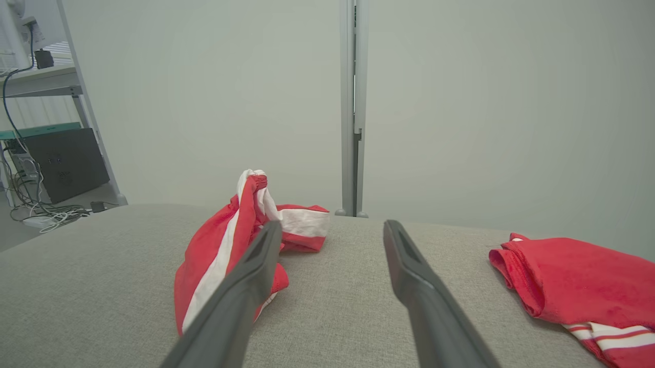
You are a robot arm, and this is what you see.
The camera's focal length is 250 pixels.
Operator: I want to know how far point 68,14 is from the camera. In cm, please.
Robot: The depth is 80.9 centimeters.
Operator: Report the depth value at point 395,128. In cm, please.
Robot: Roughly 70.8 centimeters.
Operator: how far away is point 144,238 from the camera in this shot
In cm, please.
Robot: Looks like 41.9 centimeters.
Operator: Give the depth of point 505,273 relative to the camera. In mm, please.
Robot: 293 millimeters.
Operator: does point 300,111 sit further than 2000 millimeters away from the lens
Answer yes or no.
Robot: no
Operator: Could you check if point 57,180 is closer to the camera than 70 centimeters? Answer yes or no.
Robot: no
